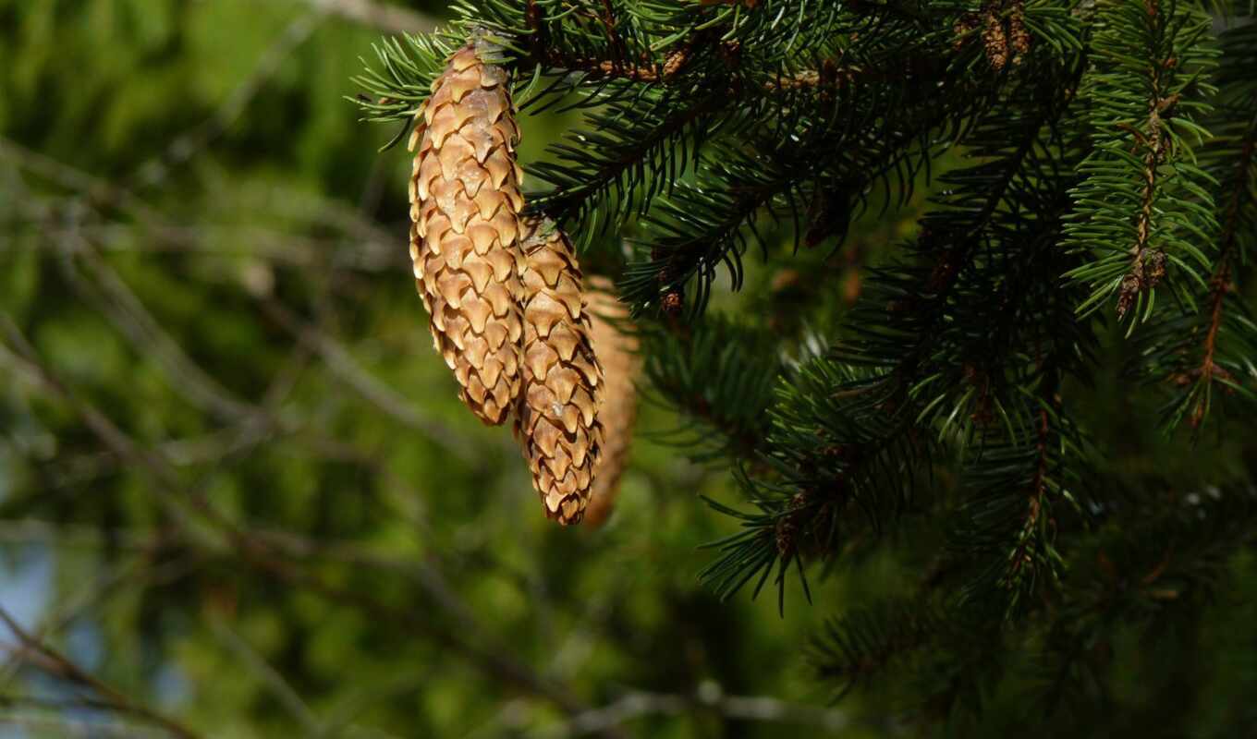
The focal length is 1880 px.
**what length is the pine cone at pixel (470, 229)
A rough figure will do. Reply in plain English.**
I'd say 12cm.

**Width of the pine cone at pixel (470, 229) please. A rough figure will do. Reply in plain English.**
My estimate is 3cm.

**distance from camera to the pine cone at pixel (470, 229)? A rough figure will do. Reply in plain English.**
Maybe 61cm.

